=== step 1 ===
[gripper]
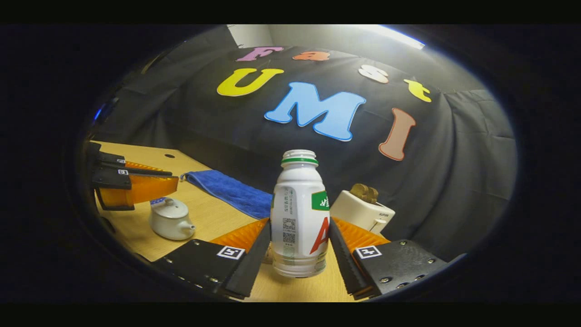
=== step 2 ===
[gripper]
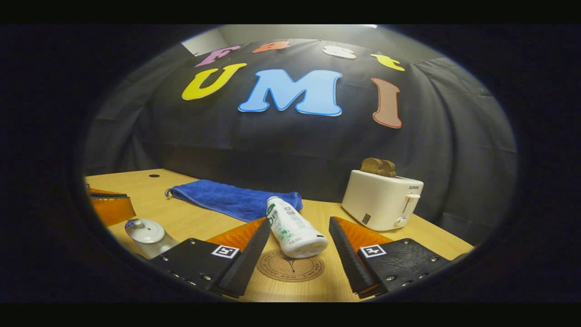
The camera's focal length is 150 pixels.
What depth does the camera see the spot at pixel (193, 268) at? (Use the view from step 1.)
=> Close to 5.1 cm.
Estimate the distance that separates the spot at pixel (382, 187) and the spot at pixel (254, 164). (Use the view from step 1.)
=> approx 55.2 cm
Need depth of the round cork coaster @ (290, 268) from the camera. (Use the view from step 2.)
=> Depth: 15.4 cm.
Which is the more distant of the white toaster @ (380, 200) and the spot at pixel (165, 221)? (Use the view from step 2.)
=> Looks like the white toaster @ (380, 200).
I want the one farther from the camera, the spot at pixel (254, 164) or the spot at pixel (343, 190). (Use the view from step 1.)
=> The farther one is the spot at pixel (254, 164).
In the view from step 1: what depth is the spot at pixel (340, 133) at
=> 53.5 cm, roughly.
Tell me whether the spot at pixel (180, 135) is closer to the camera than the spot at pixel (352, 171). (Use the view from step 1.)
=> No
